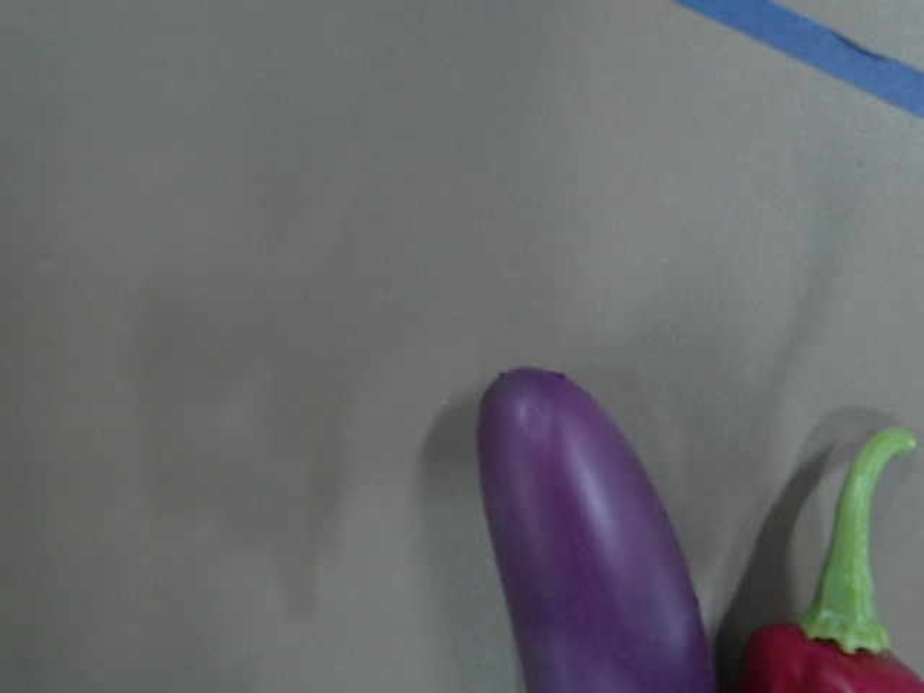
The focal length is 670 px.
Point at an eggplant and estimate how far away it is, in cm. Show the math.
Pixel: (595, 576)
Opposite edges: (495, 559), (668, 518)
Span in the image = sqrt((668 - 495)^2 + (559 - 518)^2) = 178 px
True span: about 3.7 cm
Distance = focal length * true span / span in the image = 670 * 3.7 / 178 = 13.9 cm
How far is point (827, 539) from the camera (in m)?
0.166
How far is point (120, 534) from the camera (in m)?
0.182
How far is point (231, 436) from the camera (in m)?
0.179
